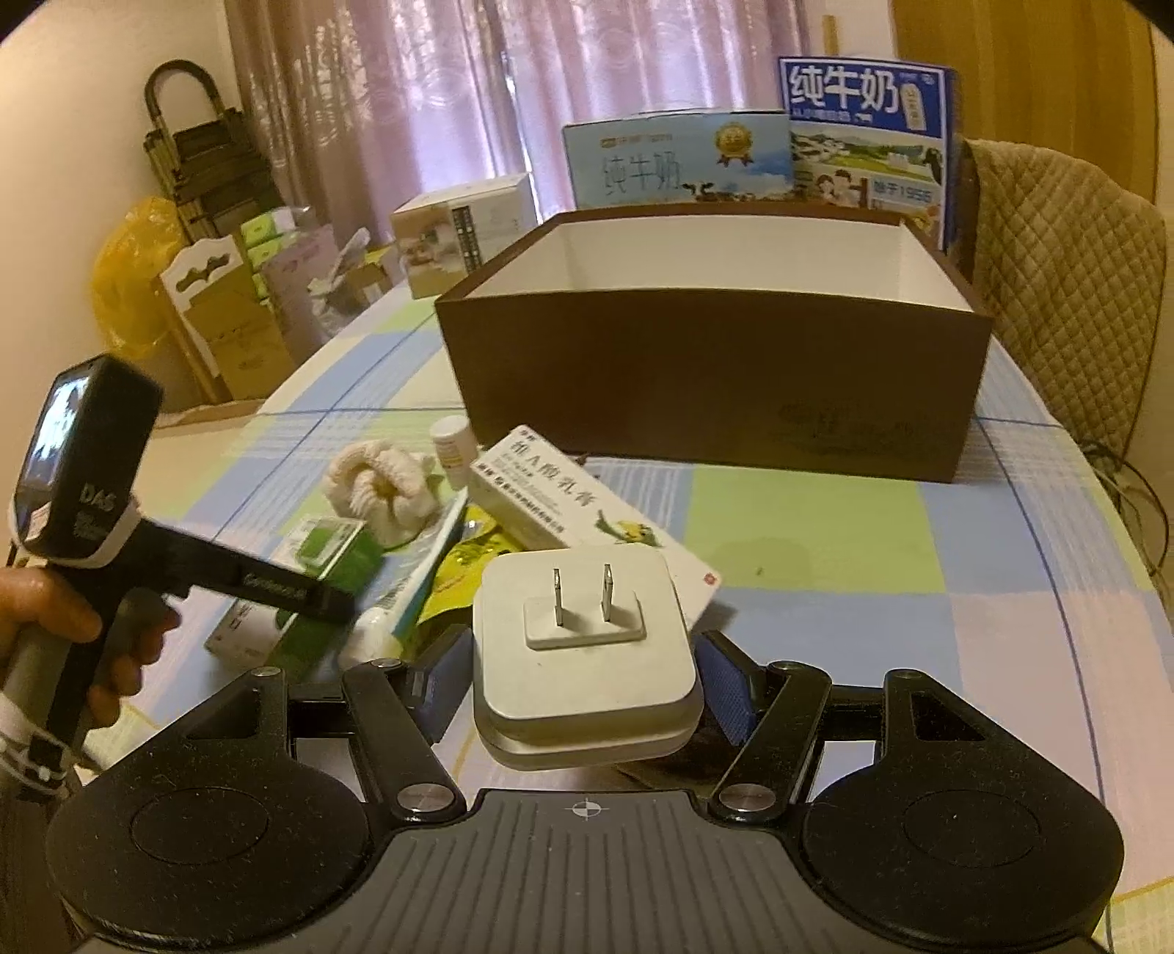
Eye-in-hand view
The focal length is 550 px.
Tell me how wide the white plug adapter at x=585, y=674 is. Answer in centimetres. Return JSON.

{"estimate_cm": 4.7}

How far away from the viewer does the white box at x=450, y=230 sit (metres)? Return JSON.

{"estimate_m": 0.647}

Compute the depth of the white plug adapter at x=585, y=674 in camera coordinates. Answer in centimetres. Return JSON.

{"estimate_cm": 11.3}

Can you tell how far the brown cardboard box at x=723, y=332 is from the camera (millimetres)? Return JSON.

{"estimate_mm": 286}

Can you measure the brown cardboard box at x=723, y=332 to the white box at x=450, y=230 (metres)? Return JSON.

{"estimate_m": 0.518}

